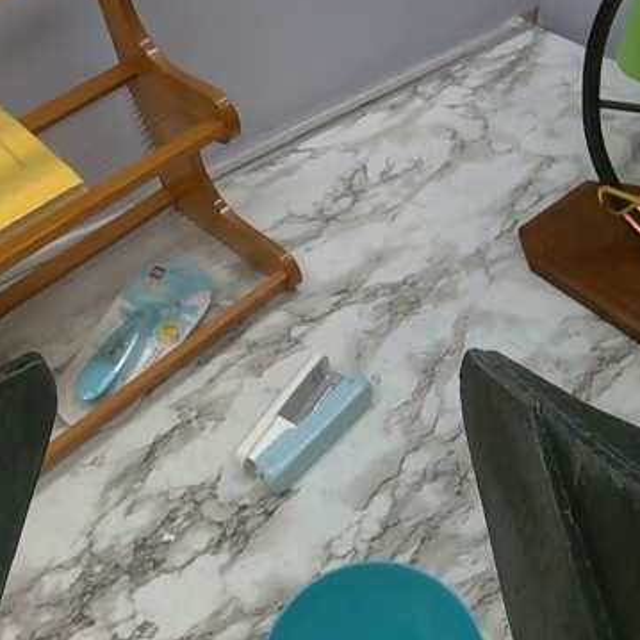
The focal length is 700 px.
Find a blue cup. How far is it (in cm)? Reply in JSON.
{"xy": [377, 631], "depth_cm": 28.6}
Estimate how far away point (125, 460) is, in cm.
50.6
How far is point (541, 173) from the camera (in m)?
0.651
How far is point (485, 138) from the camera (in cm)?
69.8
